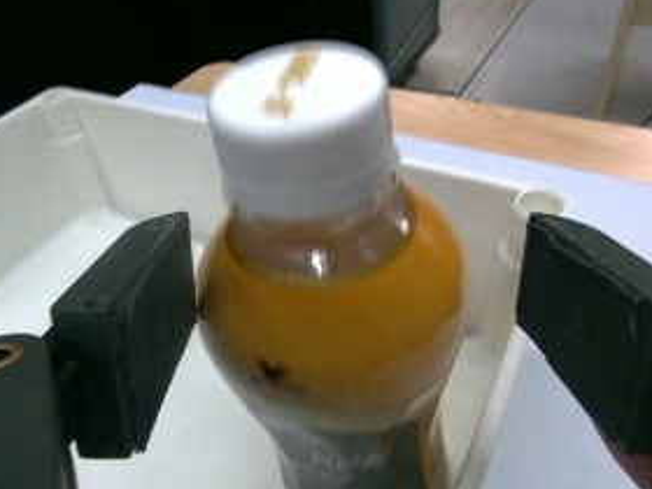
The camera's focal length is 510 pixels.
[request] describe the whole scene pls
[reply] Two black gripper fingers are open on either side of a white-capped bottle holding an amber-brown liquid. The bottle is in a white tray on a pale surface with a wooden edge. Behind that there's a grey floor and a dark area at the upper left.
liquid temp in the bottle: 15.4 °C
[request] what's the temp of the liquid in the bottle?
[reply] The liquid is at 15.4 °C.
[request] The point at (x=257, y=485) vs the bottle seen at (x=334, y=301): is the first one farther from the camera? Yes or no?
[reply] Yes.
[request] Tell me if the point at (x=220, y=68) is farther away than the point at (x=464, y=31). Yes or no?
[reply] No.
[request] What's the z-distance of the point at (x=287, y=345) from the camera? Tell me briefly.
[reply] Approximately 8 centimeters.
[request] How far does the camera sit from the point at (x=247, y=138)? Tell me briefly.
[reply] It's roughly 7 centimeters from the lens.
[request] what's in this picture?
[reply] A plastic bottle of amber-brown liquid with a white cap stands between two black gripper fingers, with a white tray around it.
